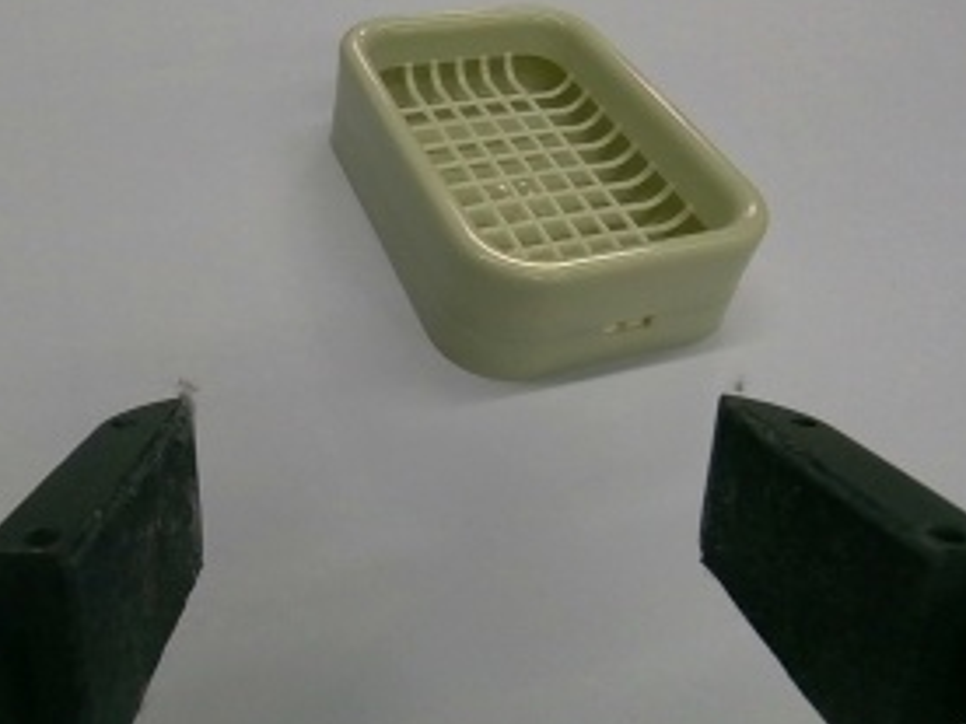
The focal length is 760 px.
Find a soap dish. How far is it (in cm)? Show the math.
Position in the image: (568, 218)
Opposite edges: (390, 252), (671, 108)
Size in pixels = sqrt((671 - 390)^2 + (252 - 108)^2) = 316 px
Real size: about 9.0 cm
Depth = focal length * real size / size in pixels = 760 * 9.0 / 316 = 21.6 cm
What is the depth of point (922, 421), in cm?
19.1
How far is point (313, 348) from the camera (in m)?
0.190
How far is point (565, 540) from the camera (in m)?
0.162
